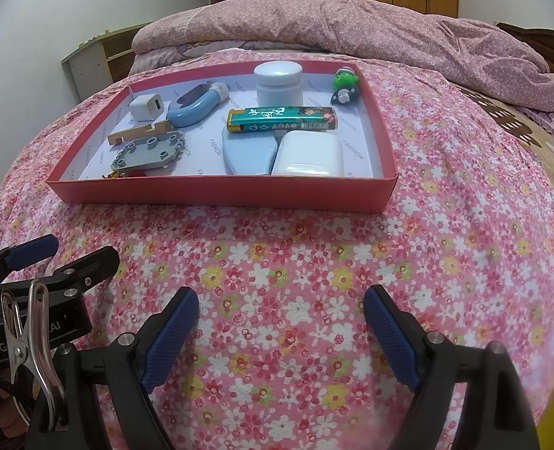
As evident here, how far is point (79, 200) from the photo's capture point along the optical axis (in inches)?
6.39

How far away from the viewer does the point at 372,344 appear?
10.2 cm

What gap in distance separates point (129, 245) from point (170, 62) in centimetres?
80.1

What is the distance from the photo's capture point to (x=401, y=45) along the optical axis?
1.448ft

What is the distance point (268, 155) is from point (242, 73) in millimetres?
145

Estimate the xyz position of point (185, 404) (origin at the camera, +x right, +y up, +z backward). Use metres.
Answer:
(-0.046, -0.090, -0.091)

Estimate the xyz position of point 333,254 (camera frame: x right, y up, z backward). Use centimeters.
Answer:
(3.1, -1.6, -12.9)

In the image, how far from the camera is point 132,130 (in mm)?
190

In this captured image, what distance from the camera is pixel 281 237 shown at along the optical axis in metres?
0.138

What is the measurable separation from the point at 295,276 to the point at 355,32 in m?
0.687

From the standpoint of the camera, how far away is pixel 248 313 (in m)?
0.116

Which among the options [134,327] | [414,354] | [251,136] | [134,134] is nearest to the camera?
[414,354]

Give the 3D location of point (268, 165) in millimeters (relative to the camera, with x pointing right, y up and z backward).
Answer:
(-6, 38, -150)

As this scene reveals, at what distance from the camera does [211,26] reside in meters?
0.544

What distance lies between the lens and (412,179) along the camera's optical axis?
6.07 inches

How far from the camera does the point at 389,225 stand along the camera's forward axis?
0.135 m

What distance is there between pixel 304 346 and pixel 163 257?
0.312ft

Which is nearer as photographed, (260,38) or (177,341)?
(177,341)

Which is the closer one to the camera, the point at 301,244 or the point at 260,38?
the point at 301,244

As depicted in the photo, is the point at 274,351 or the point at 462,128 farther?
the point at 462,128

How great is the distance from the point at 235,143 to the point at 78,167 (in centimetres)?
17.8

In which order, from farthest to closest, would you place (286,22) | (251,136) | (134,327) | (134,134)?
(286,22), (134,134), (251,136), (134,327)

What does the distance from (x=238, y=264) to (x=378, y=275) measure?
0.076 metres
